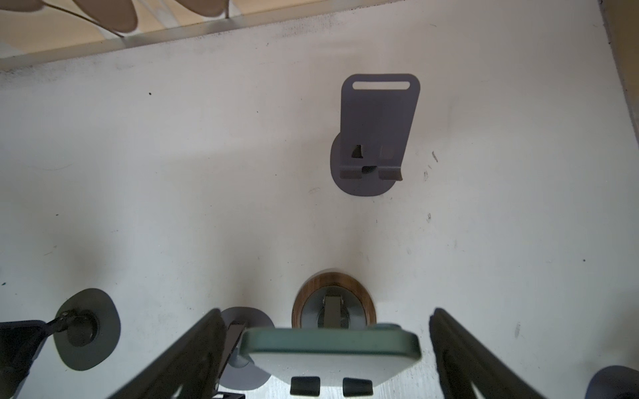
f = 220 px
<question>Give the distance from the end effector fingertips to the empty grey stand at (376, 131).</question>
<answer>0.142 meters</answer>
